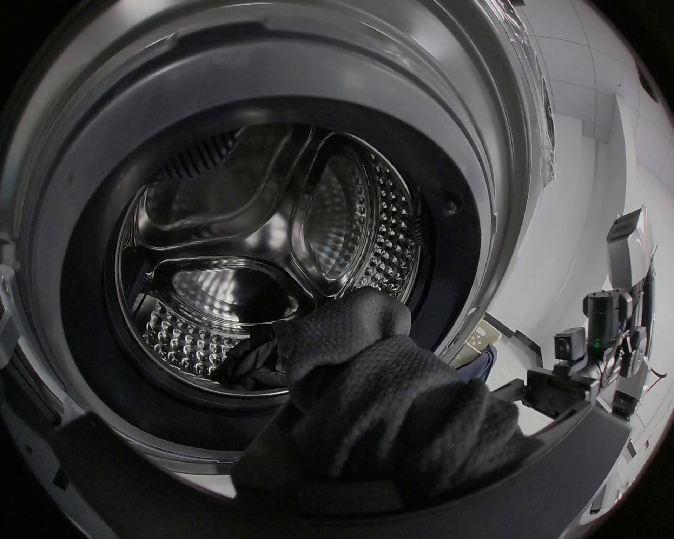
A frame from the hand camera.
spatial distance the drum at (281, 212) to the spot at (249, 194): 6 centimeters
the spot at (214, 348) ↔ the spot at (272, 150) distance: 40 centimeters
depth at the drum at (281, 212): 31 centimeters
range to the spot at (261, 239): 32 centimeters
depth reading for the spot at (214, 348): 31 centimeters
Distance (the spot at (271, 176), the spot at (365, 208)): 23 centimeters
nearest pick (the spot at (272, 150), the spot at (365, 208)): the spot at (272, 150)
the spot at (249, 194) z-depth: 27 centimeters
